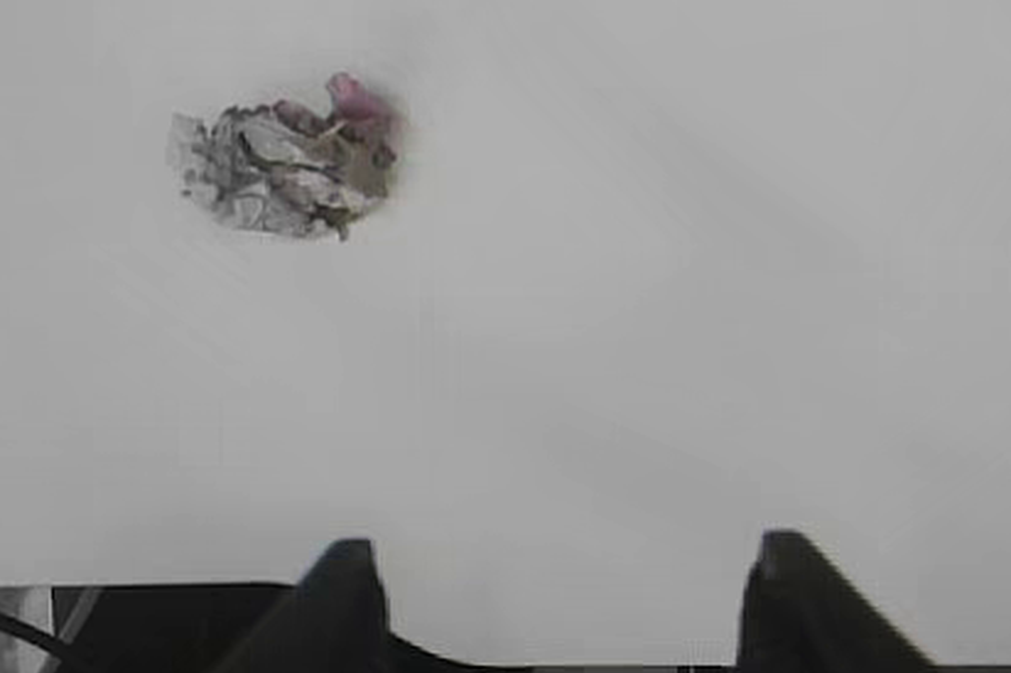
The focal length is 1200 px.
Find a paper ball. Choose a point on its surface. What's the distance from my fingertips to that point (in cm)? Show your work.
Where the fingertips would meet: at (557, 570), depth ≈ 12.1 cm
Paper ball: at (285, 165), depth ≈ 29.9 cm
Ahead = object depth - fingertip depth = 29.9 - 12.1 = 17.8 cm
Right of the fingertips ≈ -6.9 cm
Down from the fingertips ≈ -6.3 cm
Total distance = √(ahead² + right² + down²) = √(17.8² + (-6.9)² + (-6.3)²) = 20.1 cm
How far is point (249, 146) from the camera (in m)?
0.30
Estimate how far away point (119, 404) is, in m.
0.33
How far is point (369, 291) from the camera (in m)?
0.32
